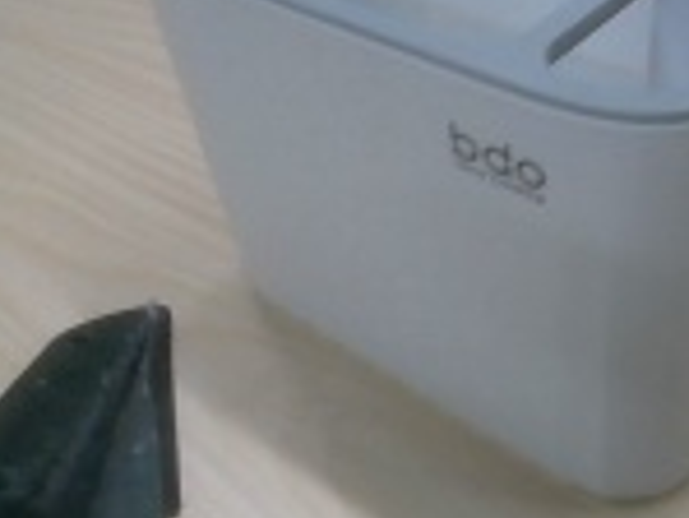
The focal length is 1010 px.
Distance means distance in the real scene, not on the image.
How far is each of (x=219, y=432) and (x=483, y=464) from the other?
6.9 cm

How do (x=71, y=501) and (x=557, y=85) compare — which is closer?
(x=71, y=501)

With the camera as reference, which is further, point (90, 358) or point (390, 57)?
point (390, 57)

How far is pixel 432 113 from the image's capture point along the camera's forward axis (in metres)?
0.18

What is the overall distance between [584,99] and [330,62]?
2.19 inches

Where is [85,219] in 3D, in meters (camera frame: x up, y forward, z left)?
(0.013, 0.334, 0.084)

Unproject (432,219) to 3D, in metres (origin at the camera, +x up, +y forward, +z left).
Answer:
(0.008, 0.198, -0.018)

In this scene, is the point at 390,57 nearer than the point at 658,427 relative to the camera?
Yes

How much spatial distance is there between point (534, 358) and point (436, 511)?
53 mm

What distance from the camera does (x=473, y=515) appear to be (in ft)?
0.77

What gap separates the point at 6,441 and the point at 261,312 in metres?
0.22

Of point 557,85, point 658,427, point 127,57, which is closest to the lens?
point 557,85

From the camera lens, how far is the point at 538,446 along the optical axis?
229mm

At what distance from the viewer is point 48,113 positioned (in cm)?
38.4

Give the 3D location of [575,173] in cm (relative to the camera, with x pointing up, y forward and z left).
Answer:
(1.4, 16.2, -3.8)

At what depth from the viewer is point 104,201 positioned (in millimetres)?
340

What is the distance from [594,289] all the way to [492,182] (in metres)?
0.03

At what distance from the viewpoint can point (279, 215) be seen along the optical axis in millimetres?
250

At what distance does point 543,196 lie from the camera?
0.558 feet

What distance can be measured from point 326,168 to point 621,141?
7.9 cm

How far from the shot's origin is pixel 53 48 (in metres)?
0.42

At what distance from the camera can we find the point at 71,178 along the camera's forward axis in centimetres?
35.1

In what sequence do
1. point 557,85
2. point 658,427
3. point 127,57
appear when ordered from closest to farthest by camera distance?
point 557,85 → point 658,427 → point 127,57
